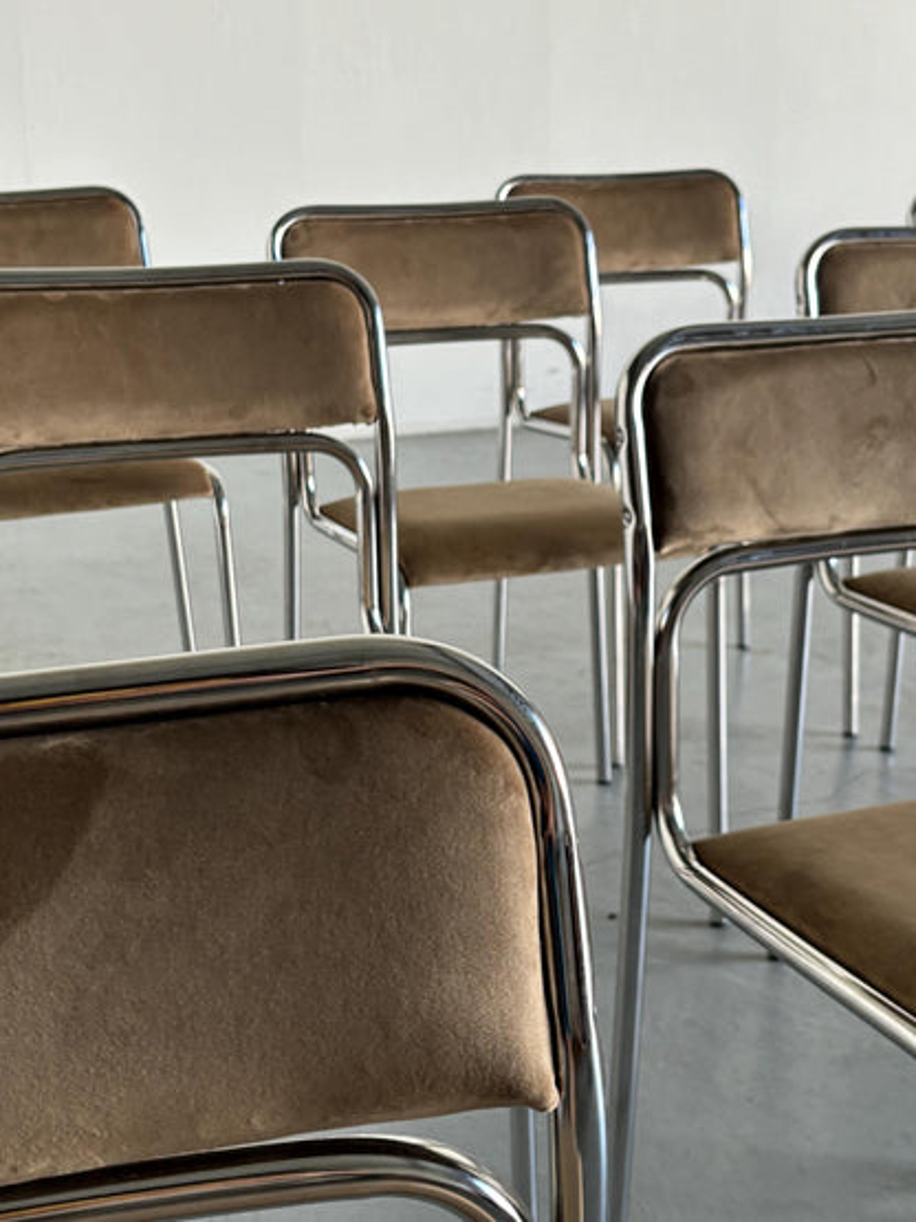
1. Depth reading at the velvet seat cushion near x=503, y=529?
About 3.46m.
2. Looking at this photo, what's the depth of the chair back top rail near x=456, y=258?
About 3.78m.
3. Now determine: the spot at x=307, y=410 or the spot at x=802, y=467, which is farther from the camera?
The spot at x=307, y=410.
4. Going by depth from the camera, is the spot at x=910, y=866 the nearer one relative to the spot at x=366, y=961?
Nope.
